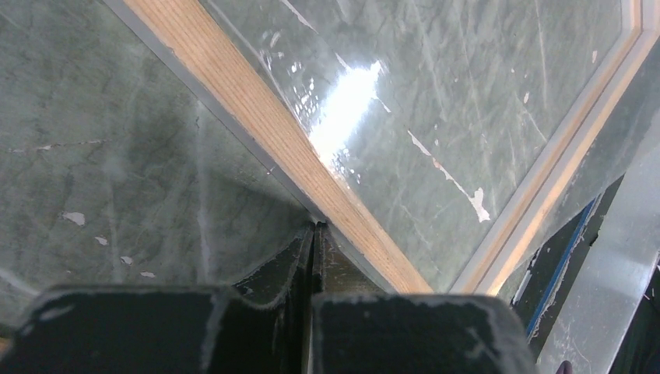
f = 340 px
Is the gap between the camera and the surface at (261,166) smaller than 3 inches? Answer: nope
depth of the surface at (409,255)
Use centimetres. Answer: 20.1 centimetres
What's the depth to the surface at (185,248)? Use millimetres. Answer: 124 millimetres
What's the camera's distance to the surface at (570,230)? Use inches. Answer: 13.3 inches
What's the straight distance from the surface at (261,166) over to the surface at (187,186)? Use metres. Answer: 0.029 metres
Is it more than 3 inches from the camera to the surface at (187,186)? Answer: yep
